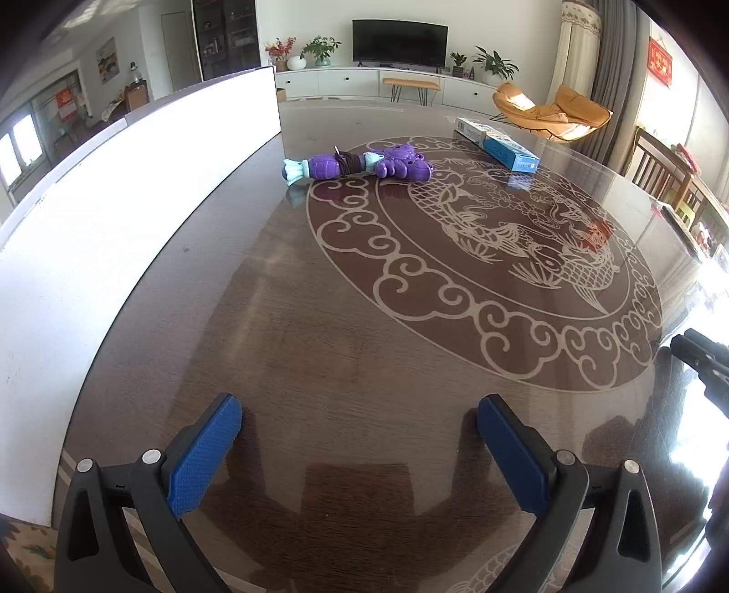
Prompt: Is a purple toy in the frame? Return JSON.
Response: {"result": true}

